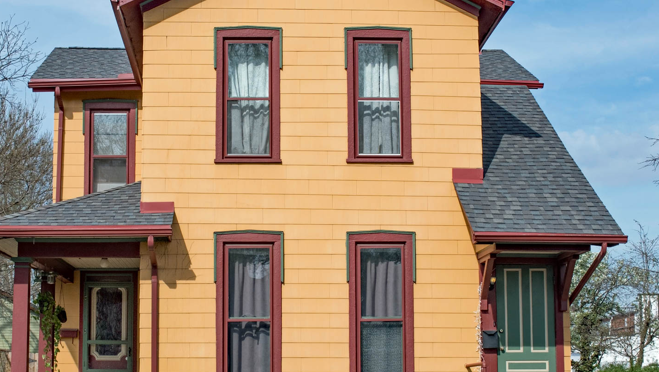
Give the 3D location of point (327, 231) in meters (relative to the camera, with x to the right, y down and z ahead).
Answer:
(-0.02, 0.66, 13.47)

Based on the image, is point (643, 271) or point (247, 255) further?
point (643, 271)

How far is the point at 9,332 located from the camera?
36.2 metres

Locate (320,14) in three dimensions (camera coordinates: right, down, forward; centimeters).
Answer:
(-14, -259, 1393)

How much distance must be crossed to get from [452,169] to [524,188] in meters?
1.15

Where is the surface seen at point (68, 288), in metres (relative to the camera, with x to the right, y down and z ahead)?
(-4.59, 1.80, 16.33)

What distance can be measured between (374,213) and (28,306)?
5.11 metres

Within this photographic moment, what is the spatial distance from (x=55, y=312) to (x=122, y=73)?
468 cm

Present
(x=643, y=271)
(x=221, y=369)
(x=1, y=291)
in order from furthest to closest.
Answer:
1. (x=1, y=291)
2. (x=643, y=271)
3. (x=221, y=369)

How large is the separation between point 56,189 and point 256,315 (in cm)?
565

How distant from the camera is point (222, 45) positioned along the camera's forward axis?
13.7 metres

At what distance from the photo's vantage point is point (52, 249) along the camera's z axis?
13.2 meters

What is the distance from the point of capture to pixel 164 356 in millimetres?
13085

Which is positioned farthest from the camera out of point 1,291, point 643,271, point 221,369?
point 1,291

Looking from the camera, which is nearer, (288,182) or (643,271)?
(288,182)

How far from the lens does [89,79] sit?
16866mm

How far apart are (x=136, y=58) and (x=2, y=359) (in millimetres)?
10058

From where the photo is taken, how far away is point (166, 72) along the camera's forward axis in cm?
1362

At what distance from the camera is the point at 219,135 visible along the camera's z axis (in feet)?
44.4

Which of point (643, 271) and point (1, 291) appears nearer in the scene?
point (643, 271)

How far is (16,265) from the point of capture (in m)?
13.4

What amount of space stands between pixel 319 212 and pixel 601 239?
3957 millimetres

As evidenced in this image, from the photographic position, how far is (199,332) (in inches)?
518
